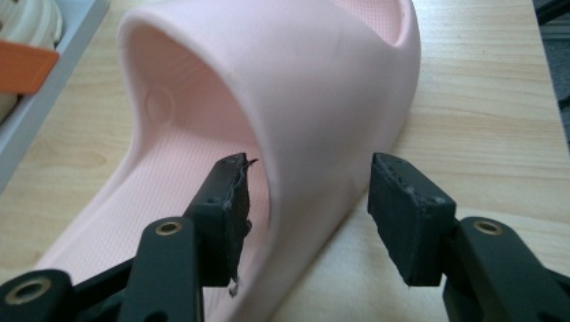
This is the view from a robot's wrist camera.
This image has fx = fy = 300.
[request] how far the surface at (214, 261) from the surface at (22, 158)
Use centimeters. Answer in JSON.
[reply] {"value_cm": 19.6}
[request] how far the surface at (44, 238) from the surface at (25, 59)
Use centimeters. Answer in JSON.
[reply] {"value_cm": 12.0}
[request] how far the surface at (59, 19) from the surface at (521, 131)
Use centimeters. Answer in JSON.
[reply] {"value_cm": 32.0}
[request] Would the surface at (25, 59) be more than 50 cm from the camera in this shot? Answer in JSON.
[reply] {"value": false}
